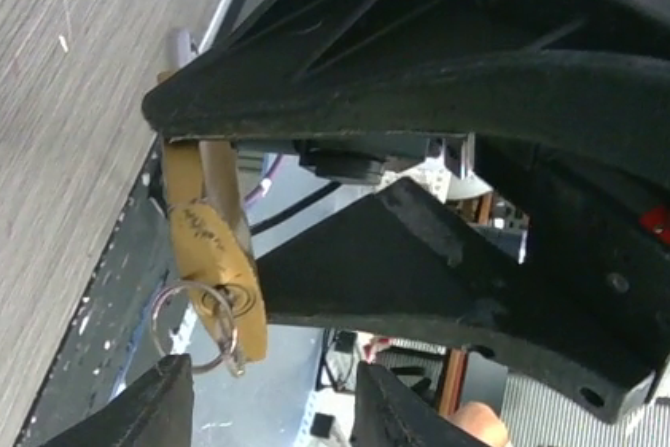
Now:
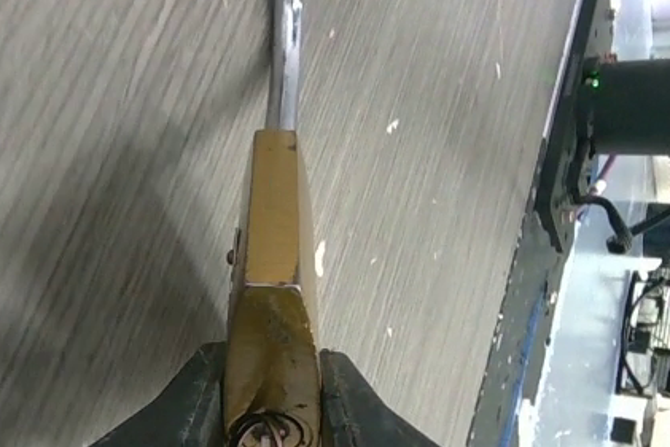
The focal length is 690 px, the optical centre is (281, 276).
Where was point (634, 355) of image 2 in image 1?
[335, 354]
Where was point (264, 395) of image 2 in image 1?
moved
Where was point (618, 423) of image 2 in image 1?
[318, 418]
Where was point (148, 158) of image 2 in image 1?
out of view
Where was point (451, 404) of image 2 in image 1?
out of view
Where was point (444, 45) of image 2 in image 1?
out of view
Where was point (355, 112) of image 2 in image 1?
out of view
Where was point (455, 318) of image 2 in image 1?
out of view
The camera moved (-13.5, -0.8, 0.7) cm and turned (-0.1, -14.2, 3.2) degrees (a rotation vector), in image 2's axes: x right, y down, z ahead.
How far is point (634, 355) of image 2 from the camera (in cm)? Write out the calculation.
In image 1: (335, 354)
Lens distortion: small
Without the rotation = (335, 354) rotated by (0.1, 14.2, -3.2) degrees = (519, 349)
Shift in x = 519 − 634 = -115 px
Pixels from centre = 519 − 281 = 238 px
Depth = (focal length × move right − pixels from centre × move ahead) / shift = (690 × (-13.5) − 238 × 0.7) / (-115) = (-9315 − 166.6) / (-115) = -9481.6 / (-115) = 82.4 cm
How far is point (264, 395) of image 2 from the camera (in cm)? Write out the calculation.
In image 1: it moved, so can't triangulate
Depth by eye ≈ 11.8 cm
